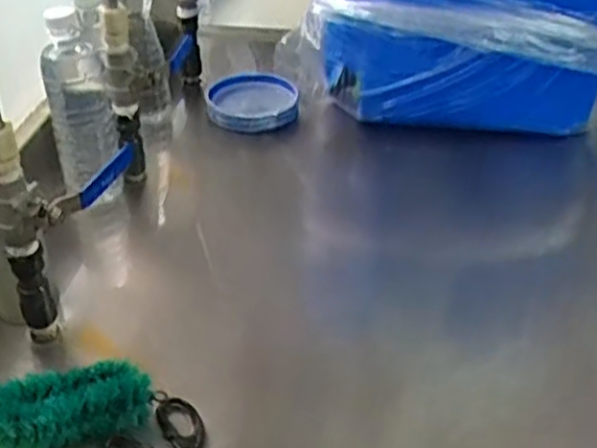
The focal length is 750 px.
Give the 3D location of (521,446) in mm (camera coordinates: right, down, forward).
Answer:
(167, 167, 585)

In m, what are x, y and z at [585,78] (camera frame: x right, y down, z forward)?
(0.321, -0.164, 0.873)

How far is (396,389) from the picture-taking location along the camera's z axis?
636 mm

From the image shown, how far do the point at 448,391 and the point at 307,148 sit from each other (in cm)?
43.2

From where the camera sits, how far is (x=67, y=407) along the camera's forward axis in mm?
548

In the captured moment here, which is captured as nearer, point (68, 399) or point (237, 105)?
point (68, 399)

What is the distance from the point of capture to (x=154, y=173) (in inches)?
38.78

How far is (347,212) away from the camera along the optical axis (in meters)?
0.990

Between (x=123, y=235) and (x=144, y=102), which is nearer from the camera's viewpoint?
(x=123, y=235)

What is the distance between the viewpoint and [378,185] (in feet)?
3.153

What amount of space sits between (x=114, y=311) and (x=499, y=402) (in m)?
0.489

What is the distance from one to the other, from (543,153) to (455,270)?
18.4cm

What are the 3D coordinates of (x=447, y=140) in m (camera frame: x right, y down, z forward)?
(0.181, -0.102, 0.937)

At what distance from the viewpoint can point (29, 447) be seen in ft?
1.755

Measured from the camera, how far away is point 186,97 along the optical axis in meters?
1.051

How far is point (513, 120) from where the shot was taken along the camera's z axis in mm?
910

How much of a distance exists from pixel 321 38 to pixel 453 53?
160mm

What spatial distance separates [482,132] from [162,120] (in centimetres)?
39.7

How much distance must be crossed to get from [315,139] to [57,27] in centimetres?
37.4

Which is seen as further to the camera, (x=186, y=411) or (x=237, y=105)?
(x=237, y=105)

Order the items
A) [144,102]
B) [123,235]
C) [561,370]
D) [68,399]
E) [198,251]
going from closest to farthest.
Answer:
[68,399], [561,370], [123,235], [144,102], [198,251]

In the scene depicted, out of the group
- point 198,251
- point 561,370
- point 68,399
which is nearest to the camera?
point 68,399

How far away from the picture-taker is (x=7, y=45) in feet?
3.921
